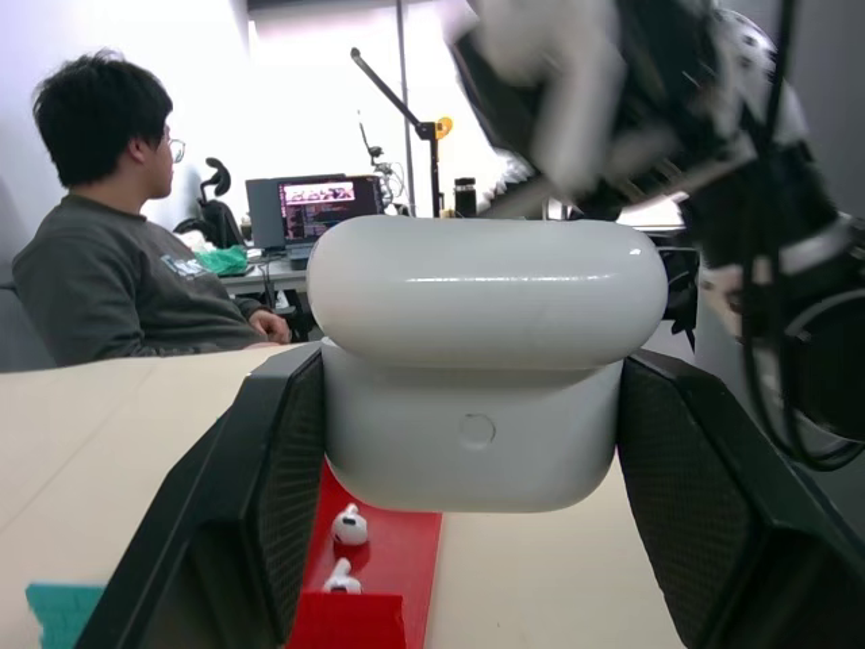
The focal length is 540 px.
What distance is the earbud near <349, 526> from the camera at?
~31.0 cm.

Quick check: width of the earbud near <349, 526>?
~2.0 cm.

